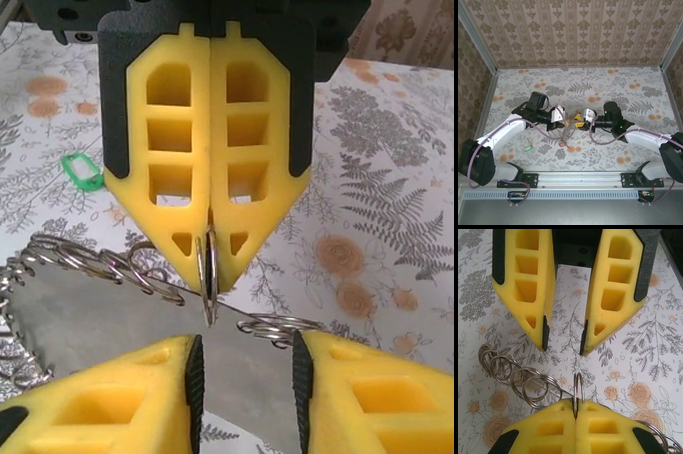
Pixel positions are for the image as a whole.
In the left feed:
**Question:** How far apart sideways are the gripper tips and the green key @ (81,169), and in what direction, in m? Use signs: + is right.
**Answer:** -0.13

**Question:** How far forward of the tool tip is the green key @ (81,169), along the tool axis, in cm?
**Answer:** 28

